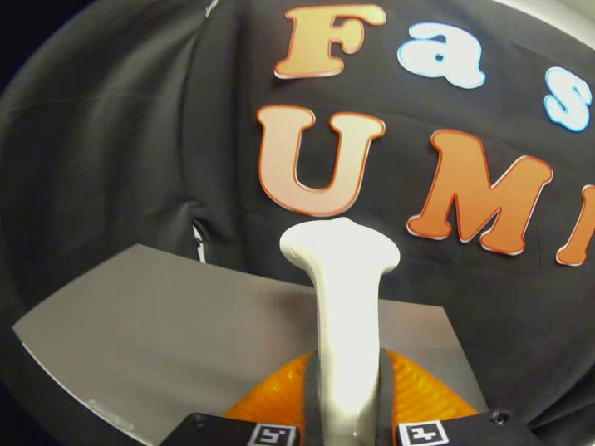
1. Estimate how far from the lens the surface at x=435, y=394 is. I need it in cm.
7.3 cm
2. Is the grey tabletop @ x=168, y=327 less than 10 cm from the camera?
No
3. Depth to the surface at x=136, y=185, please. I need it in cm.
61.4 cm
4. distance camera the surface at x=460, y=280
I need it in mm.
607 mm
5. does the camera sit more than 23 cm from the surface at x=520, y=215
Yes
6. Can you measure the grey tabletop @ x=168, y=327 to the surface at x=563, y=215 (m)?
0.859 m
